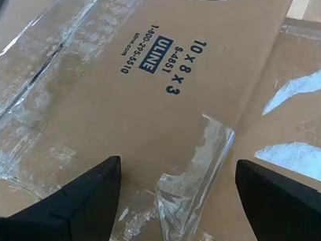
Estimate how far the crumpled tape strip seen at (198, 163) sits to the left or right of the gripper tips. Reply in plain English.
Answer: I need to move sideways to line up with the crumpled tape strip seen at (198, 163), and the move is 0.5 in to the right.
